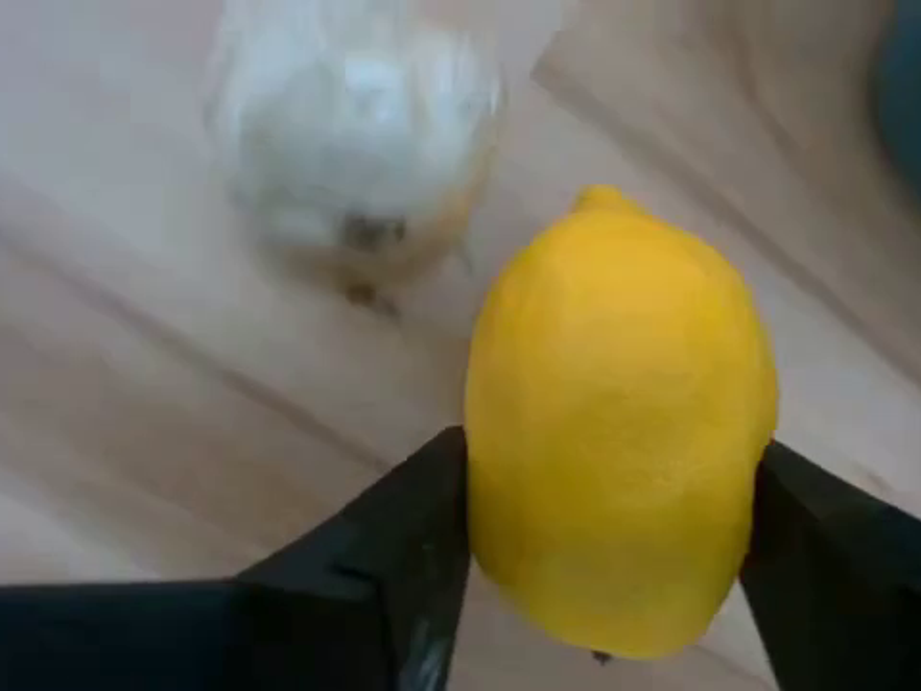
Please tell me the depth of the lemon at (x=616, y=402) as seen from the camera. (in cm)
around 8.2 cm
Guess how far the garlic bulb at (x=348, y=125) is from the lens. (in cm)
around 8.0 cm
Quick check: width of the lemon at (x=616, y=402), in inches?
around 1.7 in
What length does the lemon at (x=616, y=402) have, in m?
around 0.063 m
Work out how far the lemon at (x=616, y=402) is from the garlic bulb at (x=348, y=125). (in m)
around 0.050 m
